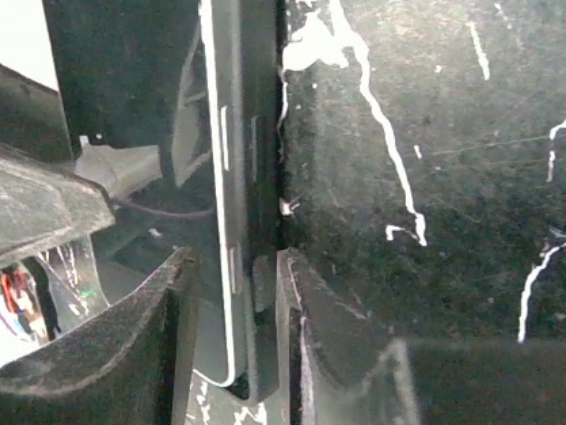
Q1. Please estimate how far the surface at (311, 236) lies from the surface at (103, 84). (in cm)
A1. 7.7 cm

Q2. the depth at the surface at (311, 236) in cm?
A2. 15.0 cm

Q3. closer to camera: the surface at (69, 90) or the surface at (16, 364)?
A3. The surface at (16, 364)

